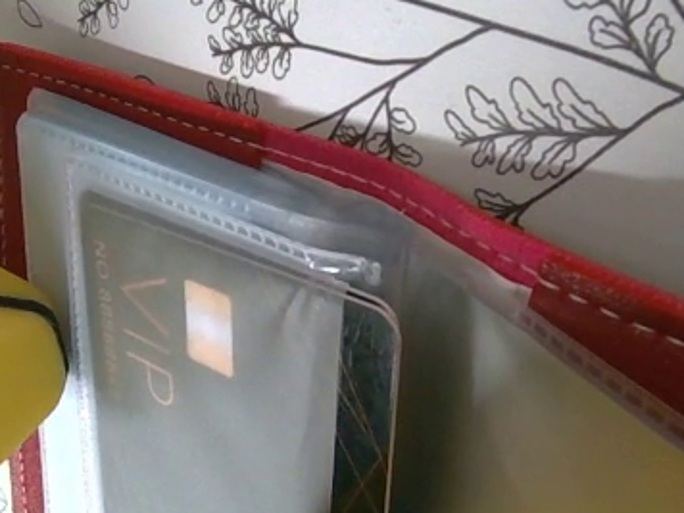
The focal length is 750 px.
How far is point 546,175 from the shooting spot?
7.7cm

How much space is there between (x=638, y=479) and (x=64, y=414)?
0.093 meters

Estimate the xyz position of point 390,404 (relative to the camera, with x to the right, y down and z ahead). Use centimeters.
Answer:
(0.5, 1.6, 7.9)

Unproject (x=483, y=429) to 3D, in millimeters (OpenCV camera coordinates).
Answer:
(15, 18, 78)

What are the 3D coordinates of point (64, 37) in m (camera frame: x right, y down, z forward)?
(-0.044, -0.035, 0.120)

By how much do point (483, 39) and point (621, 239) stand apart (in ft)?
0.080

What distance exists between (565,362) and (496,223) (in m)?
0.016

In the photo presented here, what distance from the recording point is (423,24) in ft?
0.266

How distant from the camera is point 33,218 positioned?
0.116m

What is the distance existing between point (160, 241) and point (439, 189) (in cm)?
3.7

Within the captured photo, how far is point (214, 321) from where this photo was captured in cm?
9.4

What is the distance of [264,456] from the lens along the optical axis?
9.2cm

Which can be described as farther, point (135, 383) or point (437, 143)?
point (135, 383)

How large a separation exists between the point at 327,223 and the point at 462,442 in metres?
0.028

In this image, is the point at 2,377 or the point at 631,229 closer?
the point at 631,229

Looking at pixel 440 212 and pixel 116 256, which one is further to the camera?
pixel 116 256

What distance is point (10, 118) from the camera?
0.121 m

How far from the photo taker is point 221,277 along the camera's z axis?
0.299 ft

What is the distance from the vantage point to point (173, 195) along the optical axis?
0.095m

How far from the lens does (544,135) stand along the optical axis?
7.6 cm
